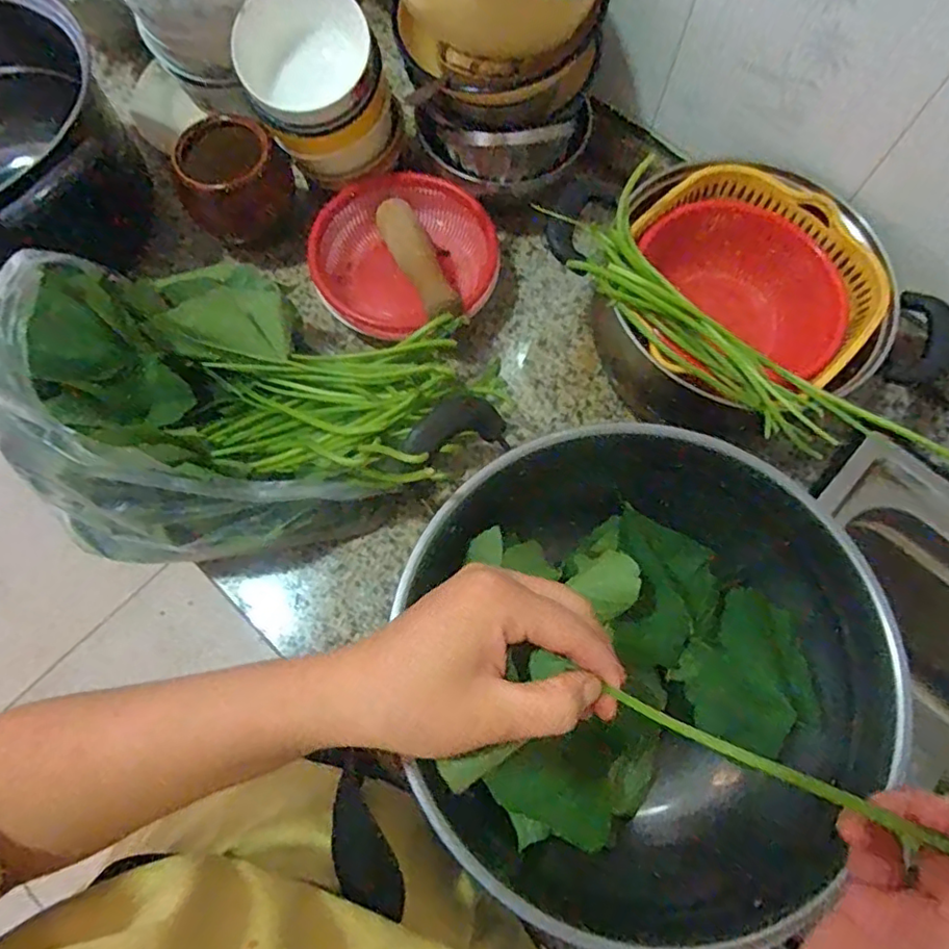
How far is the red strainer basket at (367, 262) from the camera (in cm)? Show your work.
Edges: (306, 256), (499, 256)
Real size ~ 18.9 cm
Size in the image = 499 - 306 = 193 px
Focal length ~ 620 px
Depth = focal length * real size / size in the image = 620 * 18.9 / 193 = 60.7 cm
